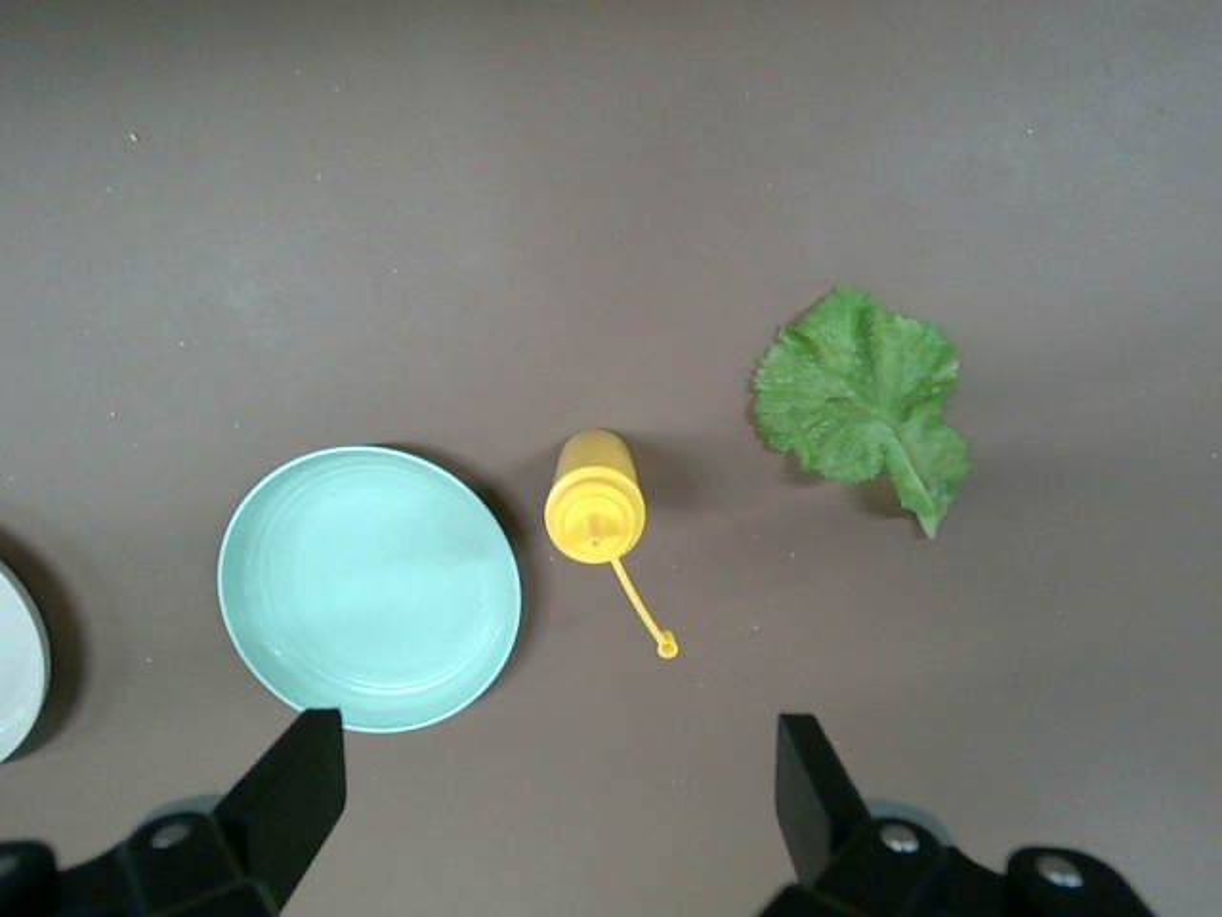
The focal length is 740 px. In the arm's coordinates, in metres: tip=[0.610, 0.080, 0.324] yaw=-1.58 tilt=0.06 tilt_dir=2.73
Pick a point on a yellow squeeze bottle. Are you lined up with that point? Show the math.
Yellow squeeze bottle: at (596, 505)
Where the gripper would land: (597, 525)
Gap right in the picture ~ -0.001 m
Gap up in the picture ~ 0.009 m
Picture right, in the arm's axes = (cos(yaw), sin(yaw)) = (cos(-1.58), sin(-1.58)) = (-0.009, -1.000)
Picture up, in the arm's axes = (-sin(yaw), cos(yaw)) = (1.000, -0.009)
Move = gap right * picture right + gap up * picture up = -0.001 * (-0.009, -1.000) + 0.009 * (1.000, -0.009) = (0.009, 0.001) m
New position = tip + move = (0.610, 0.080) + (0.009, 0.001) = (0.619, 0.081) m
Length of the move = sqrt(0.009**2 + 0.001**2) = 0.009 m
Lined up (within 0.02 m)? 0.009 < 0.02, so yes
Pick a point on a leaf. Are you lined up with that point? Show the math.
Leaf: at (854, 381)
Where the gripper would land: (597, 525)
Gap right in the picture ~ 0.157 m
Gap up in the picture ~ 0.054 m
Picture right, in the arm's axes = (cos(yaw), sin(yaw)) = (cos(-1.58), sin(-1.58)) = (-0.009, -1.000)
Picture up, in the arm's axes = (-sin(yaw), cos(yaw)) = (1.000, -0.009)
Move = gap right * picture right + gap up * picture up = 0.157 * (-0.009, -1.000) + 0.054 * (1.000, -0.009) = (0.053, -0.157) m
New position = tip + move = (0.610, 0.080) + (0.053, -0.157) = (0.663, -0.077) m
Length of the move = sqrt(0.053**2 + (-0.157)**2) = 0.166 m
Lined up (within 0.02 m)? 0.166 >= 0.02, so no
